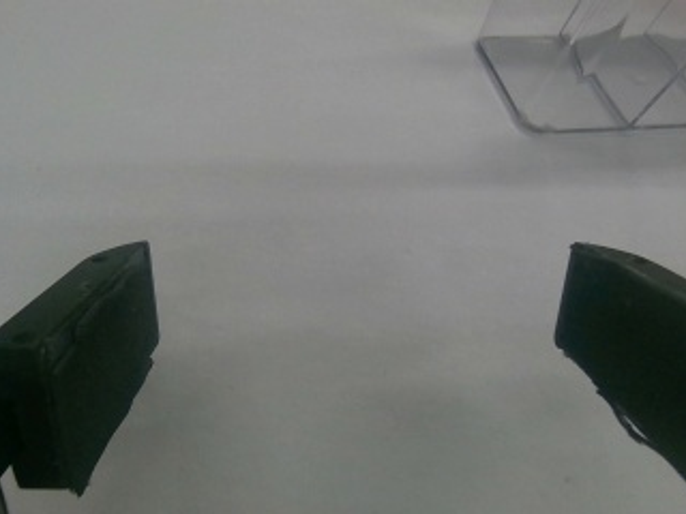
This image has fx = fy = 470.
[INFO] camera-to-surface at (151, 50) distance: 17.4 centimetres.
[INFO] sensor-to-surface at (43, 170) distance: 13.8 centimetres.
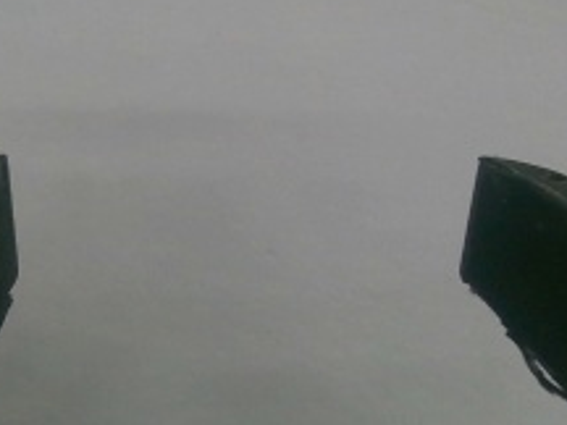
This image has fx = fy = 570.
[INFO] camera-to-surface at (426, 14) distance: 22.0 centimetres.
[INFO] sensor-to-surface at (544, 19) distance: 23.6 centimetres.
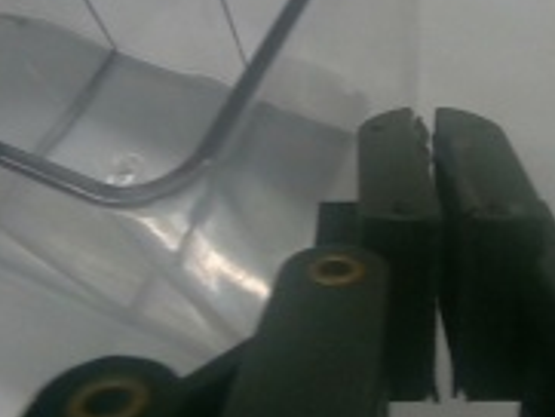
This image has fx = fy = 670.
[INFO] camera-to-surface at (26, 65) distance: 18.5 centimetres.
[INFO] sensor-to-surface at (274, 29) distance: 17.3 centimetres.
